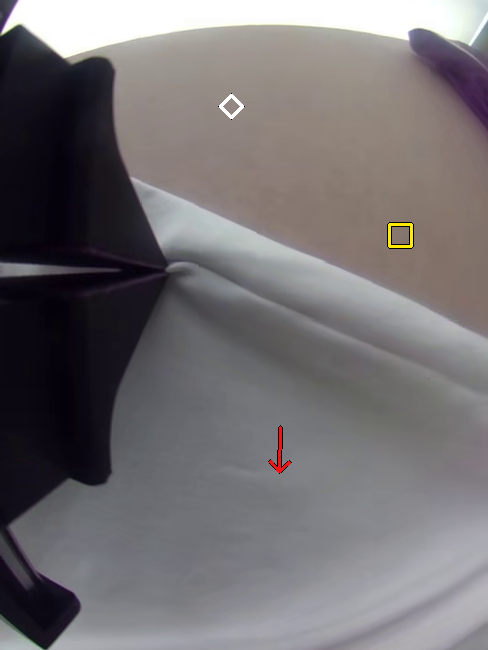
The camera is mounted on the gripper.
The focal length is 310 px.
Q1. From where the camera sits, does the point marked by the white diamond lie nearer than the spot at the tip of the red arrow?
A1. No

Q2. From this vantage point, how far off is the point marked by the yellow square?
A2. 12.3 cm, roughly.

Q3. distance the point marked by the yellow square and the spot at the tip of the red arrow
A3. approx 10.9 cm

